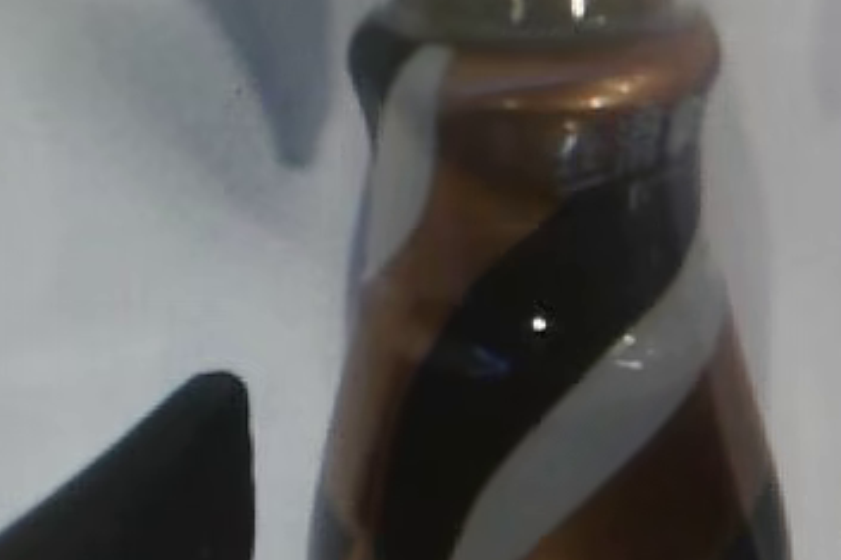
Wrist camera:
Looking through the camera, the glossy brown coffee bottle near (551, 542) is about 0.11 m away.
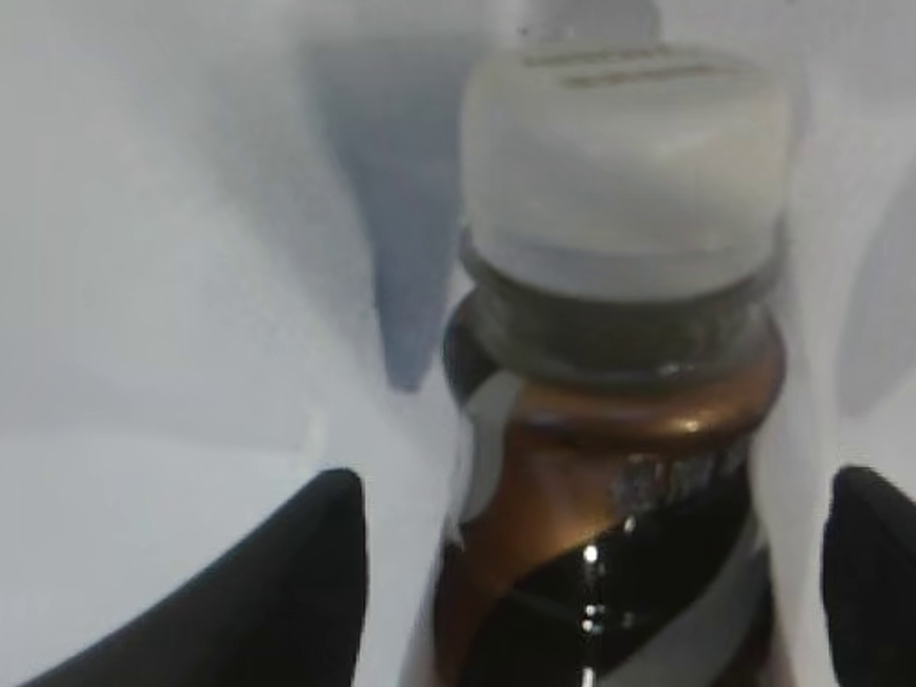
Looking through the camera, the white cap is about 0.08 m away.
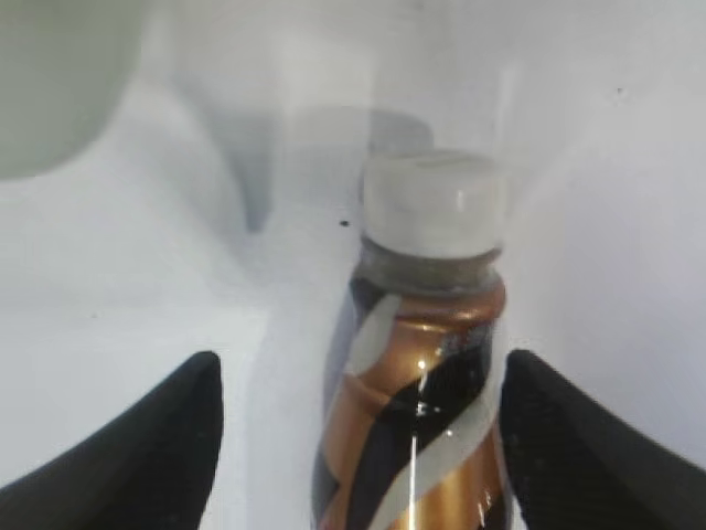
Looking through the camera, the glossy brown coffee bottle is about 0.13 m away.
